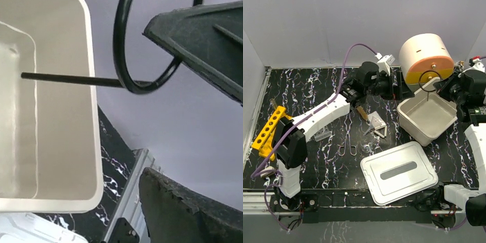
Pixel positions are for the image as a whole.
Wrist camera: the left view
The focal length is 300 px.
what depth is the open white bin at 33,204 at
The camera is 257 millimeters from the open white bin at 33,204.
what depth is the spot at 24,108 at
The camera is 442 millimeters from the spot at 24,108.
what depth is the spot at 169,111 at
The camera is 633 millimeters from the spot at 169,111.
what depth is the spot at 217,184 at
The camera is 729 millimeters from the spot at 217,184.
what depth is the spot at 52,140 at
The camera is 399 millimeters from the spot at 52,140.
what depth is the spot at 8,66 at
The camera is 456 millimeters from the spot at 8,66.
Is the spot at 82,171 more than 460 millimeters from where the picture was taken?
No
